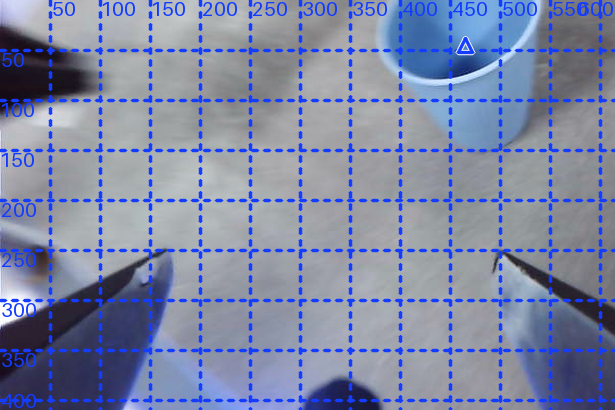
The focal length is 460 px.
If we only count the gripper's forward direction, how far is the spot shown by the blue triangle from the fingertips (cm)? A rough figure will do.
Close to 19 centimeters.
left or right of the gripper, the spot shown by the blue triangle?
Right for the spot shown by the blue triangle.
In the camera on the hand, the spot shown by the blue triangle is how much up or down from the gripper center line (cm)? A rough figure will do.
Nudge it 4 centimeters up.
